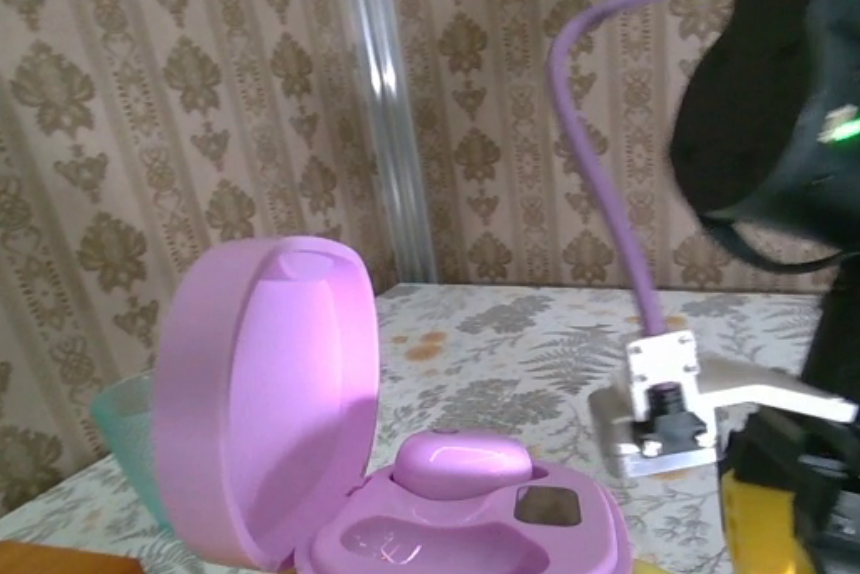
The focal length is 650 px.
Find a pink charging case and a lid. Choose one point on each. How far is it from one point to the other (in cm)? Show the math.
Pink charging case: at (465, 568), depth ~ 7.7 cm
Lid: at (298, 348), depth ~ 10.8 cm
Gap in the image plane ~ 3.8 cm
Depth gap = 10.8 - 7.7 = 3.1 cm
Straight-line distance = sqrt(gap in the image plane**2 + depth gap**2) = sqrt(3.8**2 + 3.1**2) = 4.9 cm
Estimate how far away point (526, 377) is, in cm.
59.0
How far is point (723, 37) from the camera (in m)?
0.19
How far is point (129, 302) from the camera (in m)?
0.59
